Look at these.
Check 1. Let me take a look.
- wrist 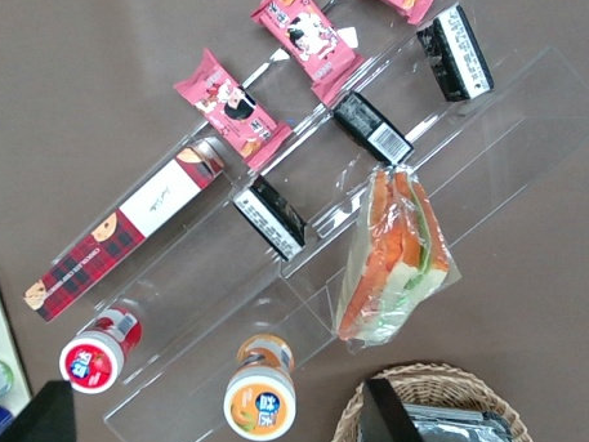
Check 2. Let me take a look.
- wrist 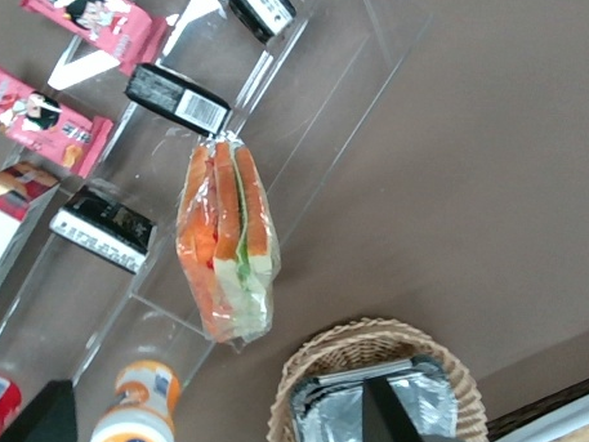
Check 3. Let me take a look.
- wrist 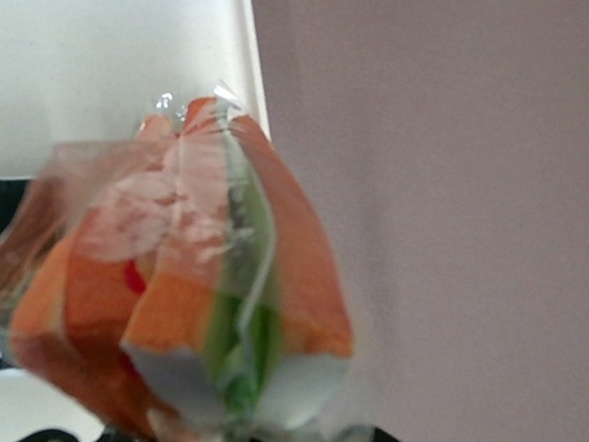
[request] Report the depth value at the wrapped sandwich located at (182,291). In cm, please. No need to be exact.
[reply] 10cm, roughly.
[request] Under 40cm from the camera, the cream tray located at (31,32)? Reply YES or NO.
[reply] YES.
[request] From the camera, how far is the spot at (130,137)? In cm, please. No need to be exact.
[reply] Its depth is about 20cm.
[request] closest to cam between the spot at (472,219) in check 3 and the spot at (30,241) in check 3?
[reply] The spot at (30,241) in check 3 is closest.
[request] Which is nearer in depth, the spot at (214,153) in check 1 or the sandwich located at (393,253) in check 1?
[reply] The sandwich located at (393,253) in check 1.
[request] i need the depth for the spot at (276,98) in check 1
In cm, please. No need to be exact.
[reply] The spot at (276,98) in check 1 sits about 56cm away.
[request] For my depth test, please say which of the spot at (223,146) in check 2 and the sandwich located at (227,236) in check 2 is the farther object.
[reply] The spot at (223,146) in check 2, it's more distant.
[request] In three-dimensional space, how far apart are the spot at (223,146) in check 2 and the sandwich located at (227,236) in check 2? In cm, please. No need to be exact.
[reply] It's about 10cm.
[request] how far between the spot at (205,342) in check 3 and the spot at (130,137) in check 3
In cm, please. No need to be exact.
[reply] I'd say 13cm.
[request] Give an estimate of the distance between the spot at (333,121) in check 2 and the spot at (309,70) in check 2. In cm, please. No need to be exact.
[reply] Around 6cm, point to point.
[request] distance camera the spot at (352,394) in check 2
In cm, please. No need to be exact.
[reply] 51cm or so.
